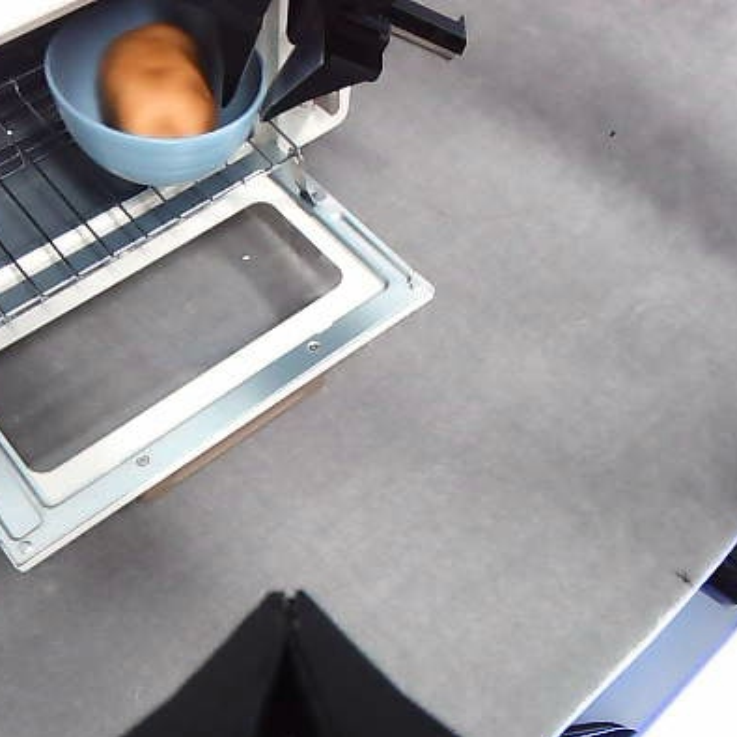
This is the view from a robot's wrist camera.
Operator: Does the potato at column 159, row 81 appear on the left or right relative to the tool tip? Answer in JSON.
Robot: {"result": "left"}
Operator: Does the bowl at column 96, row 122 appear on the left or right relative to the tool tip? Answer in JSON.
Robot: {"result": "left"}
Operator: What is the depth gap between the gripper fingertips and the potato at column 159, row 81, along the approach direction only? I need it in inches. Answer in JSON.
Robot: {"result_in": 15.9}
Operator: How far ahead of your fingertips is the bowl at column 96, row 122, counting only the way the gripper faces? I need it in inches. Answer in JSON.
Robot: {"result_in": 15.7}
